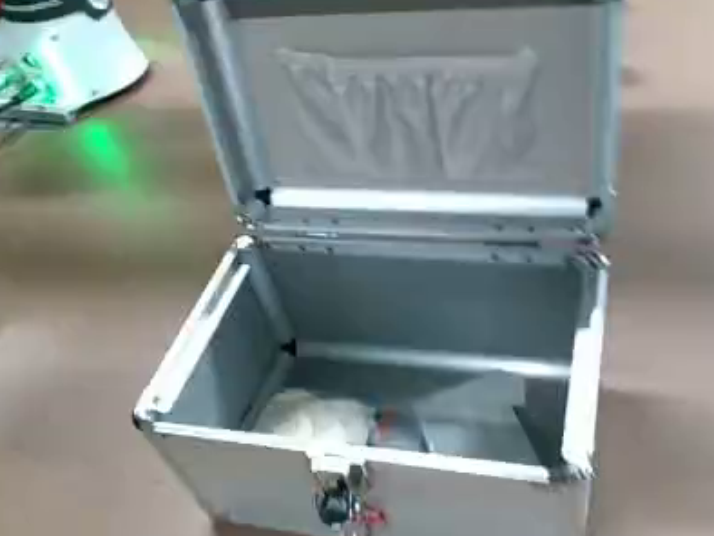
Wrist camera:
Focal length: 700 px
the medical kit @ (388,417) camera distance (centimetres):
49.4
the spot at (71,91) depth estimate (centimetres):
93.9
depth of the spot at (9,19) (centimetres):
91.5
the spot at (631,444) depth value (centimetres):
44.2
